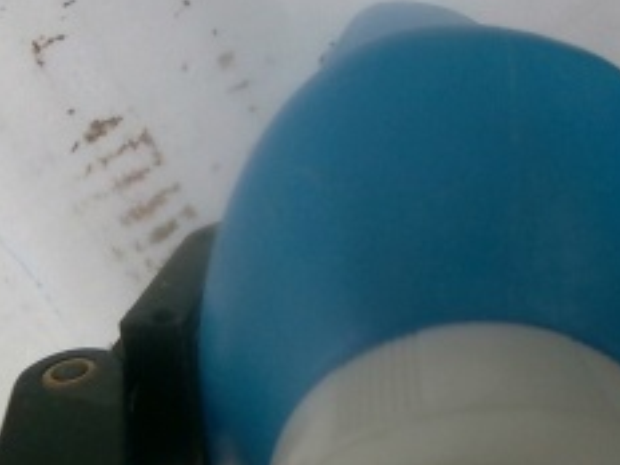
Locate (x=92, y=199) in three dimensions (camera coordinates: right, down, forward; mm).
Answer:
(-84, -13, 231)

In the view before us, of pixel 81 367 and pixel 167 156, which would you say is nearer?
pixel 81 367

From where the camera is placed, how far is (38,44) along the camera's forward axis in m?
0.211

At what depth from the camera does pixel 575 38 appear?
0.193 metres

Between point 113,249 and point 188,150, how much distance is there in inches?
2.08

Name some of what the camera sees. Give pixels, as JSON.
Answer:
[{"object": "blue bottle", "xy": [463, 207]}]

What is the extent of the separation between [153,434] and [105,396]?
1.5 cm

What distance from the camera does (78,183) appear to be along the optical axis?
9.01 inches

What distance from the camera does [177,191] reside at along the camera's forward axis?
0.226 metres

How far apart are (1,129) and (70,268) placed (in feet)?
0.195

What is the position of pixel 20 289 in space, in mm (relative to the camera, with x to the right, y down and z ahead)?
(-120, 24, 249)

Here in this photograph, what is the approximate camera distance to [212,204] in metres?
0.227

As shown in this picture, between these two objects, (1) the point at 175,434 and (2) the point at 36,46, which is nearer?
(1) the point at 175,434

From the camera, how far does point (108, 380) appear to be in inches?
3.24

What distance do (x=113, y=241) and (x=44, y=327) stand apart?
54 mm

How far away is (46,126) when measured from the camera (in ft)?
0.728

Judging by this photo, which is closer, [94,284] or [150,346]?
[150,346]

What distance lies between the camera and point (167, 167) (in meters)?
0.223
